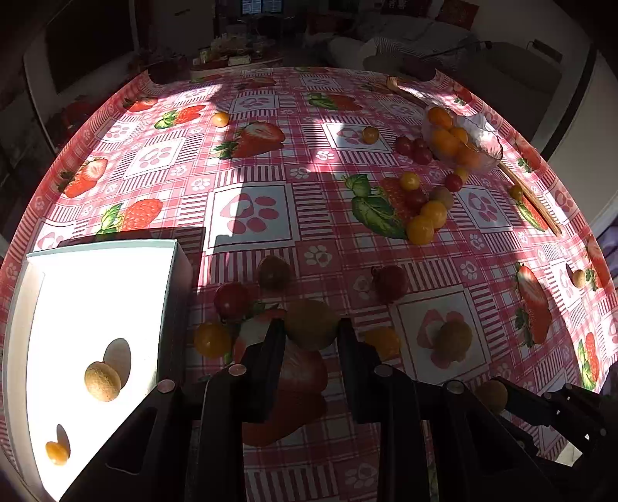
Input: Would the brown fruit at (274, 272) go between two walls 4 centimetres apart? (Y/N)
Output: Y
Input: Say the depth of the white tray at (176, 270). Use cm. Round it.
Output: 12 centimetres
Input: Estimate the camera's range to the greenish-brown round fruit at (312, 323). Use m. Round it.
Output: 0.11 metres
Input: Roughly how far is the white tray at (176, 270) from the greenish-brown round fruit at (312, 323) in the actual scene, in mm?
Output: 83 millimetres
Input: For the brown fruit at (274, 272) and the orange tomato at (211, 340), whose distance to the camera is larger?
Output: the brown fruit
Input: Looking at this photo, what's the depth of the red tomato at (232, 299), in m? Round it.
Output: 0.13 metres
